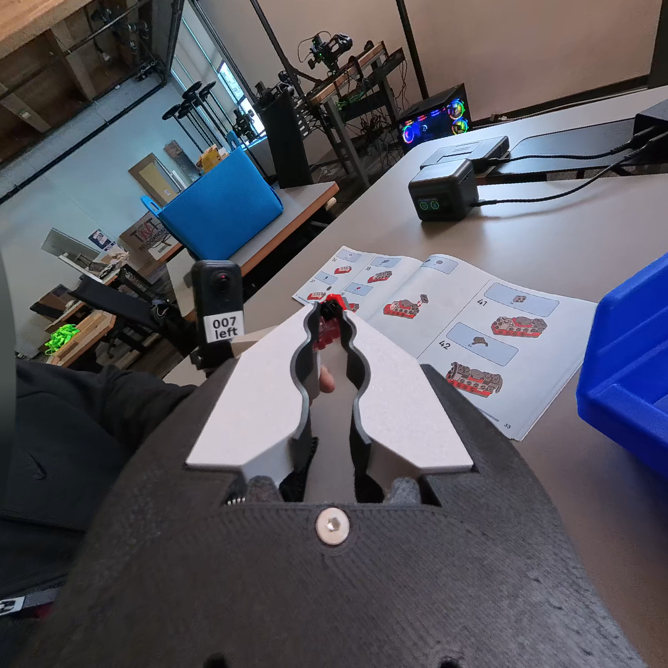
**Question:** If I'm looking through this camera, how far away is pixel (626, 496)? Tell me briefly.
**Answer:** Measured from the camera, pixel (626, 496) is 14.8 cm away.

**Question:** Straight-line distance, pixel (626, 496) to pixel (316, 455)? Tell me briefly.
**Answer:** From pixel (626, 496) to pixel (316, 455) it is 20.6 cm.

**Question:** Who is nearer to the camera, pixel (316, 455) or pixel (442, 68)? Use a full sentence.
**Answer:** In this photo, of pixel (316, 455) and pixel (442, 68), the one closer to the camera is pixel (316, 455).

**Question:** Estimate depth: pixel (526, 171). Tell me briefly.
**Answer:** The depth at pixel (526, 171) is 36.8 cm.

